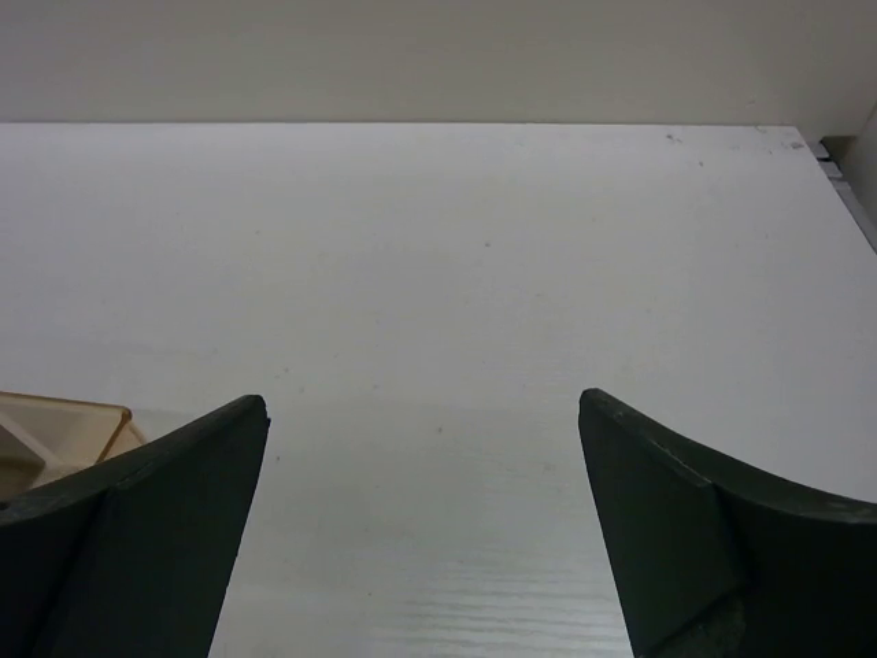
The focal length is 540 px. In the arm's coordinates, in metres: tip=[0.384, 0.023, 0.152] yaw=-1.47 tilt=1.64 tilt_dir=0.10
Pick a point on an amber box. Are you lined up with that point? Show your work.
Amber box: pixel (63, 420)
Going straight down, the gripper lands at: (444, 572)
Gap right in the image ~ -0.200 m
Gap up in the image ~ 0.073 m
Image right, in the arm's axes = (cos(yaw), sin(yaw)) = (cos(-1.47), sin(-1.47)) = (0.101, -0.995)
Image up, in the arm's axes = (-sin(yaw), cos(yaw)) = (0.995, 0.101)
Move = gap right * image right + gap up * image up = -0.200 * (0.101, -0.995) + 0.073 * (0.995, 0.101) = (0.052, 0.206) m
Goal = tip + move = (0.384, 0.023) + (0.052, 0.206) = (0.436, 0.229) m
Distance to move = sqrt(0.052**2 + 0.206**2) = 0.212 m
Lined up (within 0.02 m)? 0.212 >= 0.02, so no
